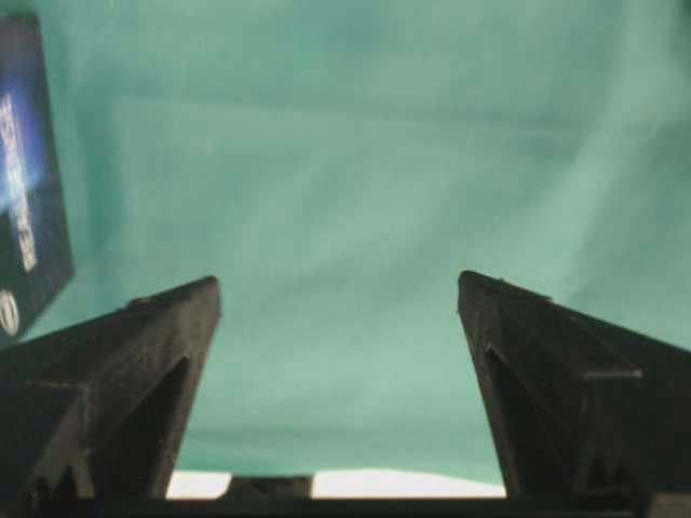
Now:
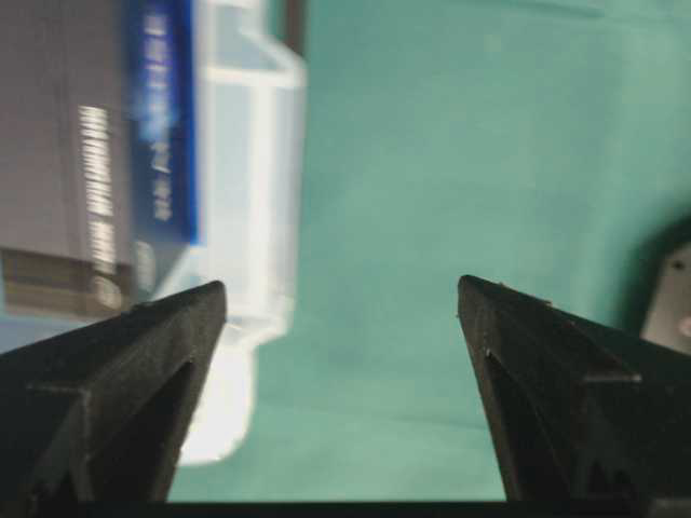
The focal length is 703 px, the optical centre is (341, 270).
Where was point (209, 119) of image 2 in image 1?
out of view
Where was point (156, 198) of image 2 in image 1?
out of view
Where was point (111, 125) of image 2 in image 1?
out of view
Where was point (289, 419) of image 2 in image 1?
[295, 129]
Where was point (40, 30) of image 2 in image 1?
out of view
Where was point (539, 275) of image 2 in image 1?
out of view
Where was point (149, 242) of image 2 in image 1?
out of view
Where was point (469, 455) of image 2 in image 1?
[514, 168]
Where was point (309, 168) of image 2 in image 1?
out of view
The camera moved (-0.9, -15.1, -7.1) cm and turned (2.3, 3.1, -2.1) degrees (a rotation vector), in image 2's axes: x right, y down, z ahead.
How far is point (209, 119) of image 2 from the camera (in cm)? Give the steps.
Same point in image 1: out of view, so can't triangulate
Estimated depth ≈ 19.4 cm
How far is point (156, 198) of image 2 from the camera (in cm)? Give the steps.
Same point in image 1: out of view, so can't triangulate
Estimated depth ≈ 27.4 cm
